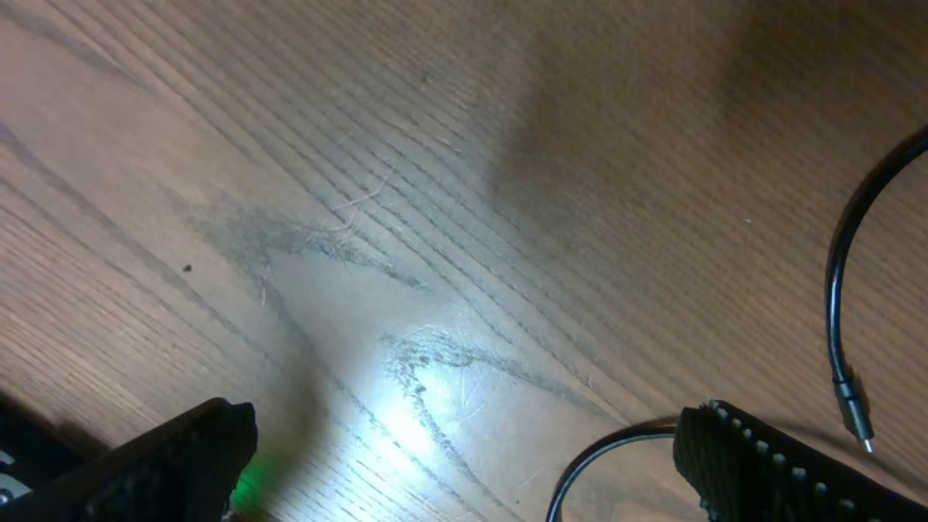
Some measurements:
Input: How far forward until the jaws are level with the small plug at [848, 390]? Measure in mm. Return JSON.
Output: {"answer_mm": 76}
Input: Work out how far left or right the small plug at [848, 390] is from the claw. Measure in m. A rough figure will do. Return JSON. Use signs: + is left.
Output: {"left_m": -0.15}
